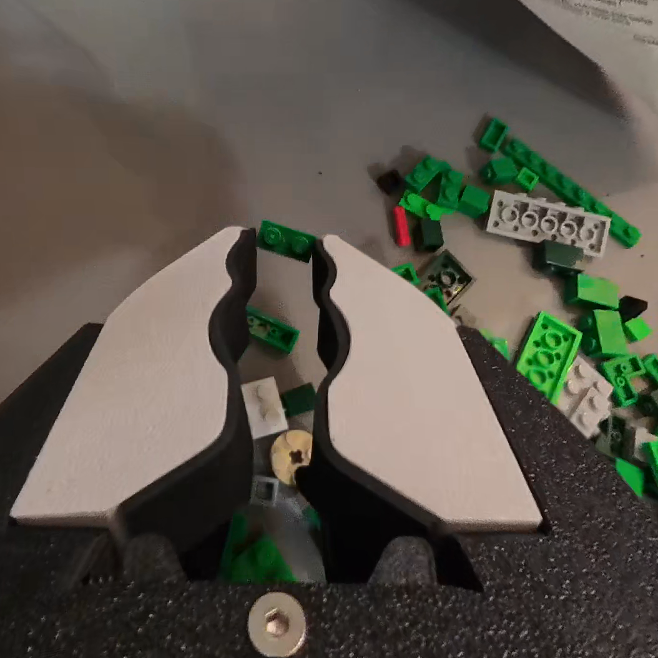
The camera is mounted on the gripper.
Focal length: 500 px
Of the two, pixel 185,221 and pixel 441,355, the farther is pixel 185,221.
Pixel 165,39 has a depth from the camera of 18.6cm.
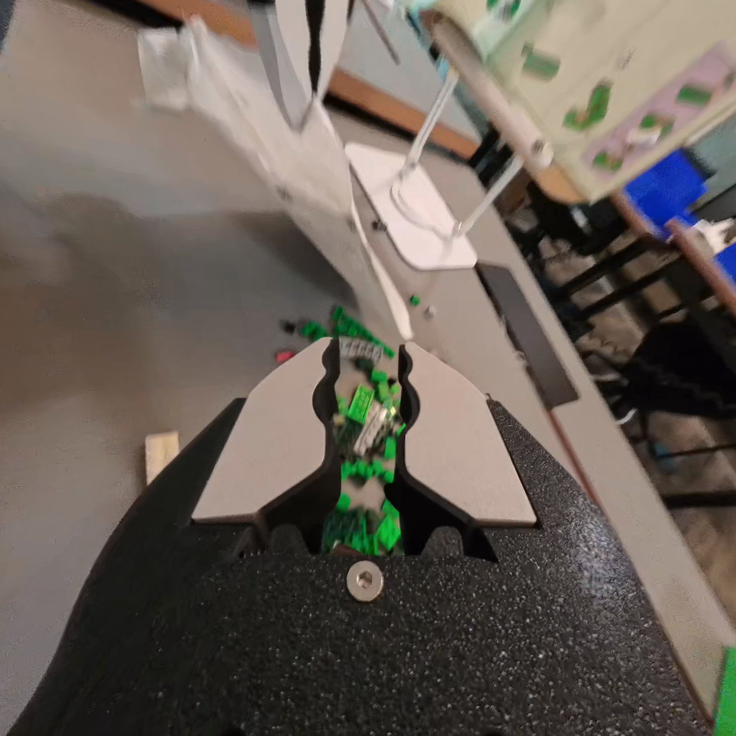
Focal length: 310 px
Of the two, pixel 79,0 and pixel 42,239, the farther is pixel 79,0.
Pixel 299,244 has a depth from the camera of 32.1cm.
